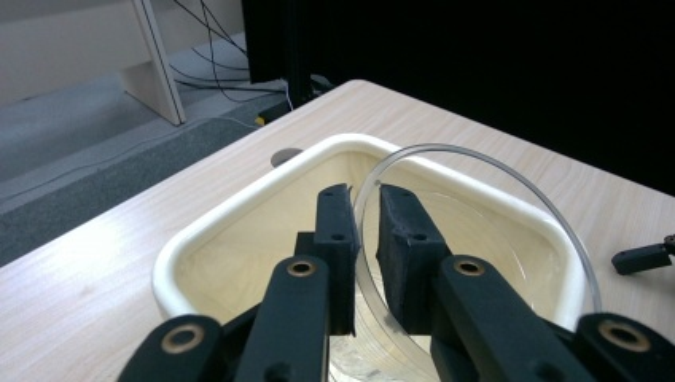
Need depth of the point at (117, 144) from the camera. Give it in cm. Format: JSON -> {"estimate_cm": 154.5}
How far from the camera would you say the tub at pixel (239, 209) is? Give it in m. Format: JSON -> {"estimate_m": 0.176}
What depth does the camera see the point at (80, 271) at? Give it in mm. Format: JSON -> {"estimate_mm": 316}
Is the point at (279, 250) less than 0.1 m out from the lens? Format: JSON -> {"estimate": false}
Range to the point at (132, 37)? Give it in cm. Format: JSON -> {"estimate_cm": 133.8}
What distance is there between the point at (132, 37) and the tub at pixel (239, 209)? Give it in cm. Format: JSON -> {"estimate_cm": 150.9}
